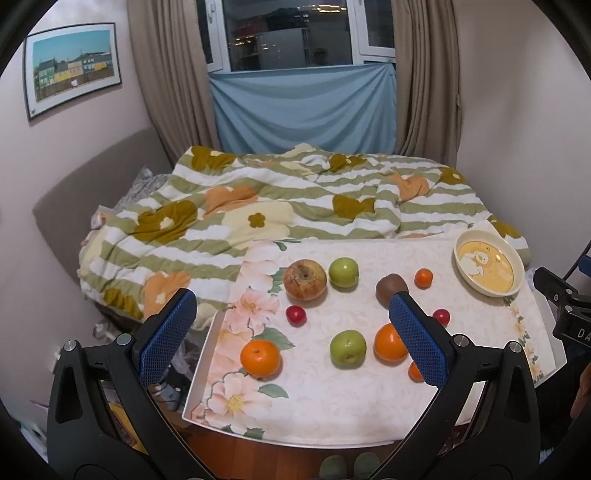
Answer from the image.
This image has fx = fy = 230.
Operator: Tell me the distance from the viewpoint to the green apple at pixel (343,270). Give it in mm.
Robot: 377 mm
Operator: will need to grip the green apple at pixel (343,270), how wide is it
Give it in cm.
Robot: 5.2 cm
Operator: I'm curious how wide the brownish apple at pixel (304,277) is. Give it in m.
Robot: 0.071 m
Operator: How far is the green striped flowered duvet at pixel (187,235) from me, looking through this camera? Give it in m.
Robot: 0.892 m
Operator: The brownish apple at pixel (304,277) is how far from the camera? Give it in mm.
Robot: 362 mm
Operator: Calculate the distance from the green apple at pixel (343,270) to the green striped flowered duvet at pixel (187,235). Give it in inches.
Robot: 29.2 in
